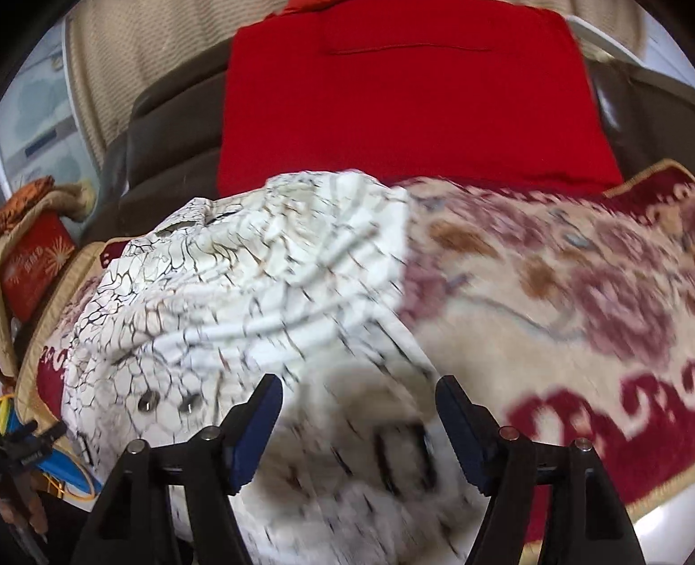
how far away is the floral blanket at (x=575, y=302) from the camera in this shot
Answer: 0.158 m.
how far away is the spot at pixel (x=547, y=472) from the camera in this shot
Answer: 0.049 m.
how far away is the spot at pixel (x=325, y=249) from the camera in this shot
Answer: 0.199 m.
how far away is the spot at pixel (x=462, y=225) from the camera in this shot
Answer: 0.227 m.
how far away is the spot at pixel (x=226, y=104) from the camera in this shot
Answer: 0.468 m.
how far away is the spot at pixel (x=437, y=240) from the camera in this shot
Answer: 0.221 m.
